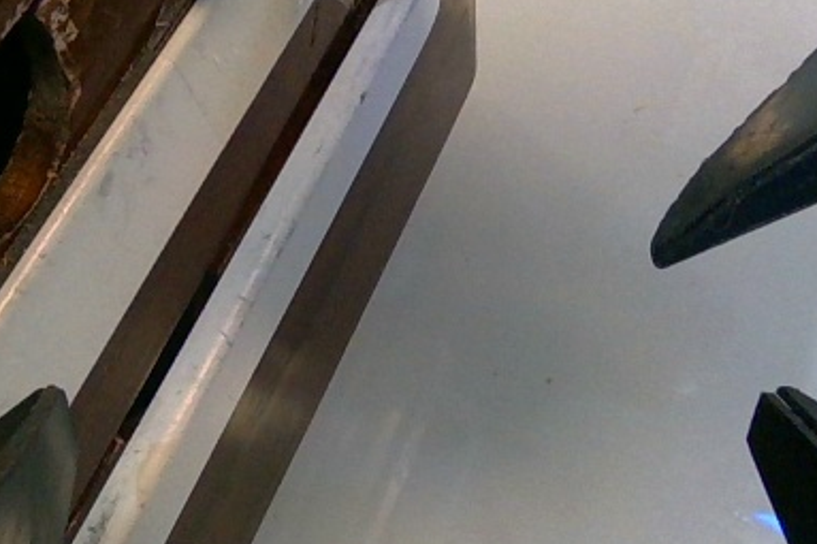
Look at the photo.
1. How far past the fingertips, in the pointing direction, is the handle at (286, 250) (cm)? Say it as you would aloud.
three centimetres
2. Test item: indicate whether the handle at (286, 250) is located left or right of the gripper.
left
